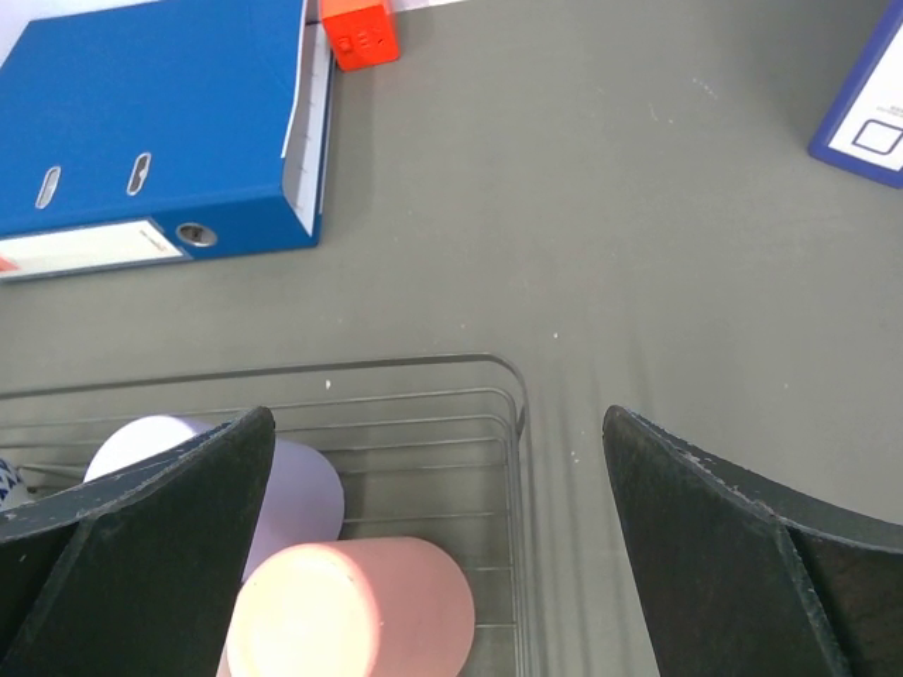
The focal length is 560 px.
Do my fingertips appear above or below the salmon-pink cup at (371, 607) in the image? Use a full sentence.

The fingertips appear above the salmon-pink cup at (371, 607) in the image.

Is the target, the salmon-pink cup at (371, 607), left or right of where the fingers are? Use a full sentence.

The side of the gripper that the salmon-pink cup at (371, 607) is on is the left.

